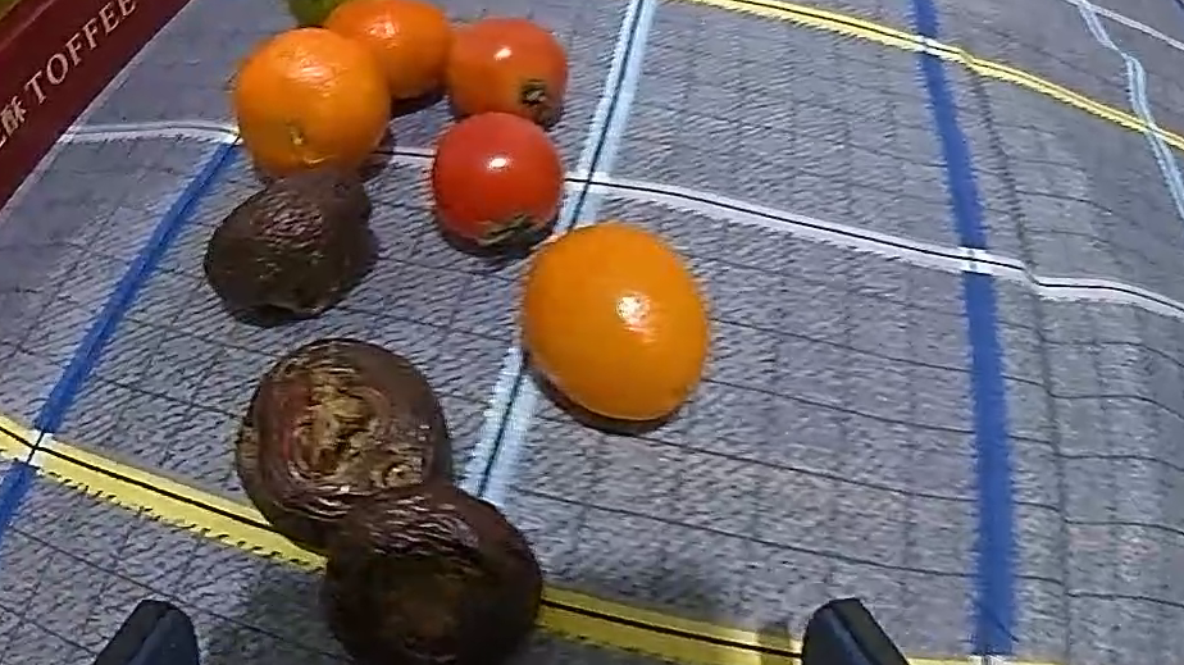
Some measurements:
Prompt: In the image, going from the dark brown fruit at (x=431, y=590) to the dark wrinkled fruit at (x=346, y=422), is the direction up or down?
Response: Up

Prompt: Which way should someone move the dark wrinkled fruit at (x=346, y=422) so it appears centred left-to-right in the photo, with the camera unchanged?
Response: Right

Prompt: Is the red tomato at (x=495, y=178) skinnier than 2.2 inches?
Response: Yes

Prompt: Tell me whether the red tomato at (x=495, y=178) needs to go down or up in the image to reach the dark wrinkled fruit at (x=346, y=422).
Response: Down

